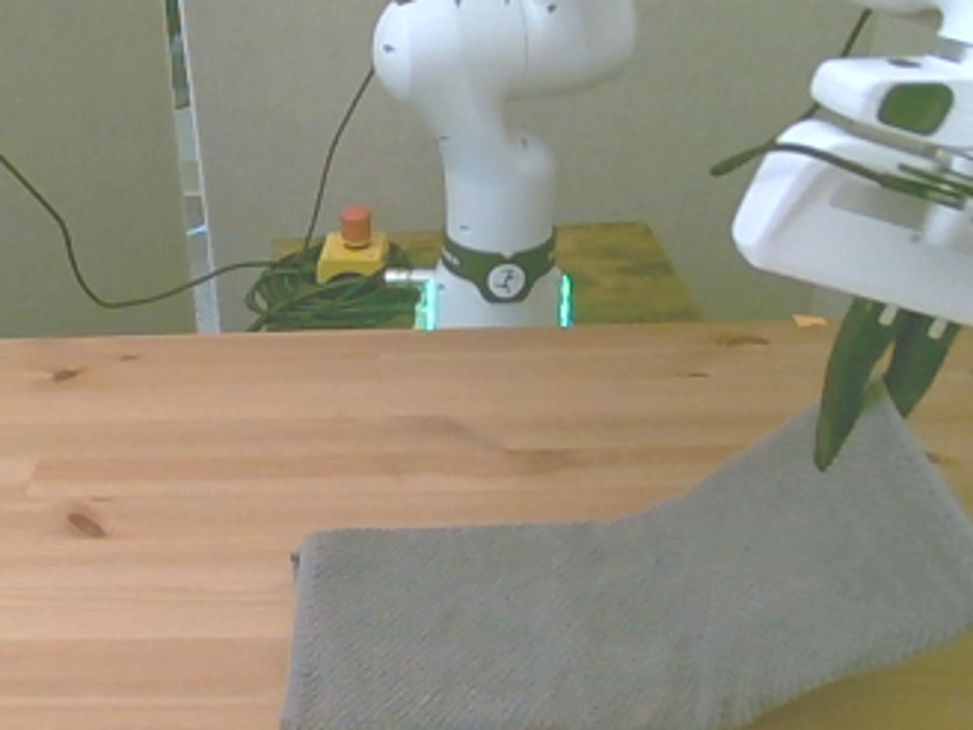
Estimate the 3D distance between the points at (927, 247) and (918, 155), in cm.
5.2
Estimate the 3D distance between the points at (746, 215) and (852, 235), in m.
0.051
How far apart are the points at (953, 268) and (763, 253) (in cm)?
9.4
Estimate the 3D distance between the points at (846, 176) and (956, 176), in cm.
4.8
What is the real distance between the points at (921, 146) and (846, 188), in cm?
3.6
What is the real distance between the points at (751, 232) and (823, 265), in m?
0.040
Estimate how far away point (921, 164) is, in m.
0.538
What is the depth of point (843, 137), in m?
0.537
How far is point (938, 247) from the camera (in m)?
0.564
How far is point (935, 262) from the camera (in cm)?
56.7
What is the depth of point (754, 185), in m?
0.577
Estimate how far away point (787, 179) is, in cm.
55.0
